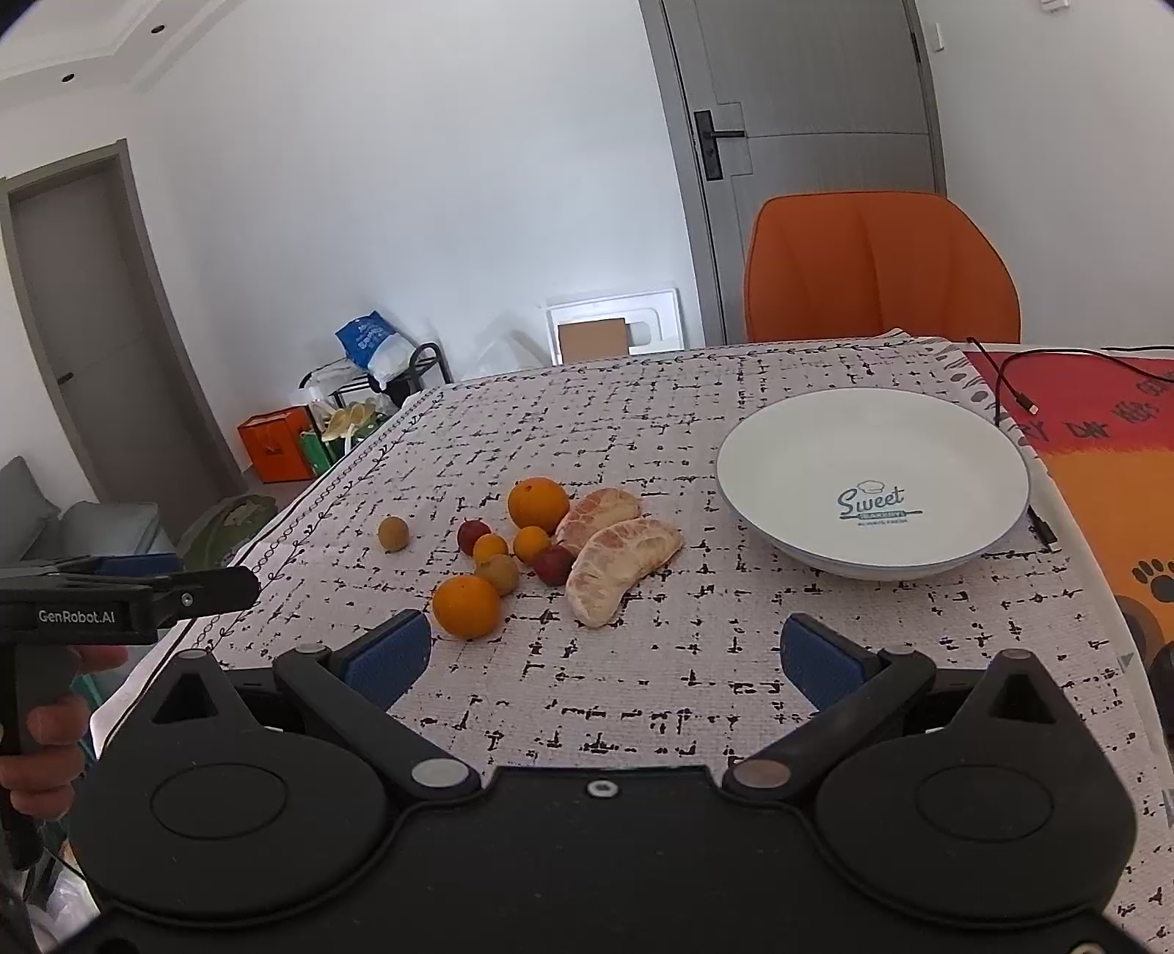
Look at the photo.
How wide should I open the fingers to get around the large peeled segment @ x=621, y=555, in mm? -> about 39 mm
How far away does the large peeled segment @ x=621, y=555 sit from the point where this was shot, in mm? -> about 324 mm
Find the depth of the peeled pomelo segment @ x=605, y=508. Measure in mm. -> about 367 mm
